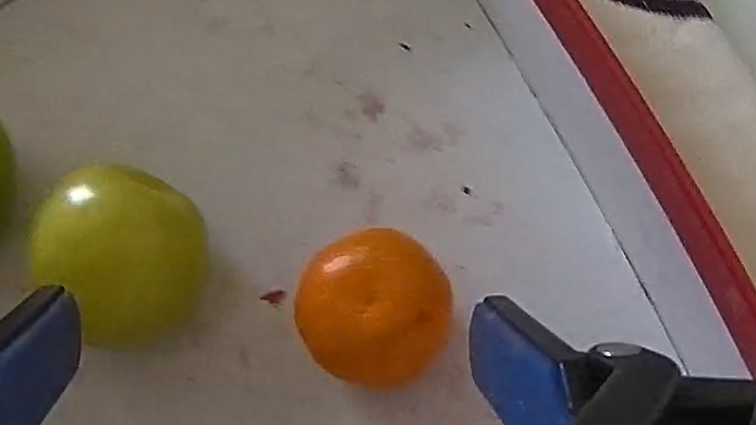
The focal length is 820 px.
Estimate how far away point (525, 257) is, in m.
0.21
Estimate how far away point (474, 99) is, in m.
0.23
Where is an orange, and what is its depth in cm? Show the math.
Pixel: (370, 303)
Edges: (332, 243), (418, 378)
Apparent size = √((418 - 332)² + (378 - 243)²) = 160 px
Actual size ≈ 3.9 cm
Distance from the camera = focal length × actual size / apparent size = 820 × 3.9 / 160 = 20.0 cm
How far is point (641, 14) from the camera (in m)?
0.23
